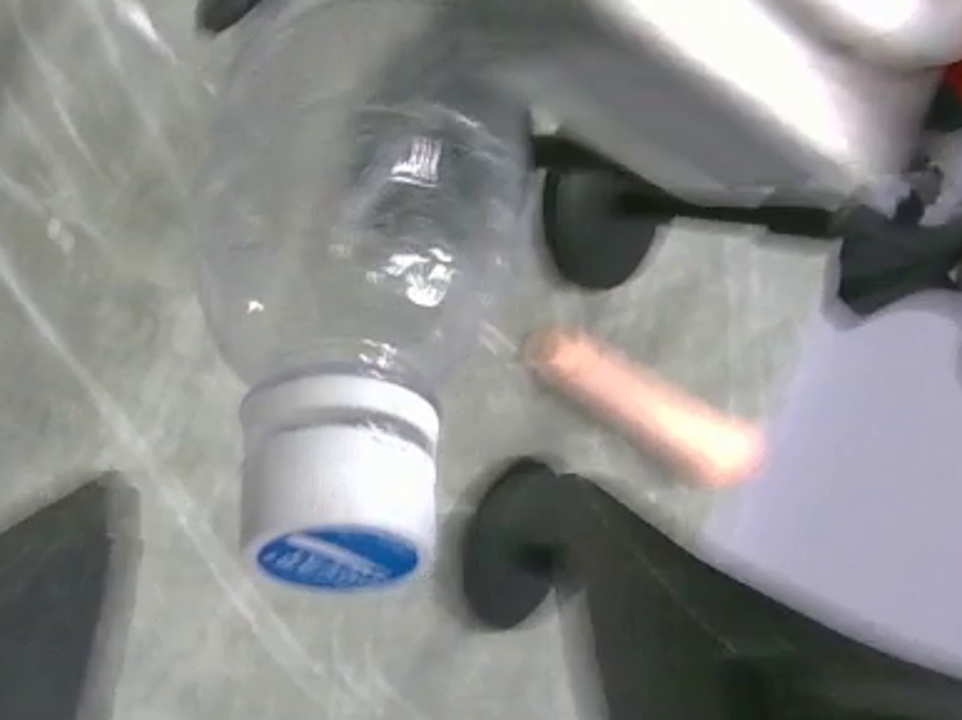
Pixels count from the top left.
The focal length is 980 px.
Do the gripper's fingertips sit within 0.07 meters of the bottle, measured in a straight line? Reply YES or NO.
YES
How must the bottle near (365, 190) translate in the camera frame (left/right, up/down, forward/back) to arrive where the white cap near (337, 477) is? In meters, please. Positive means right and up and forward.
(-0.004, -0.047, -0.023)
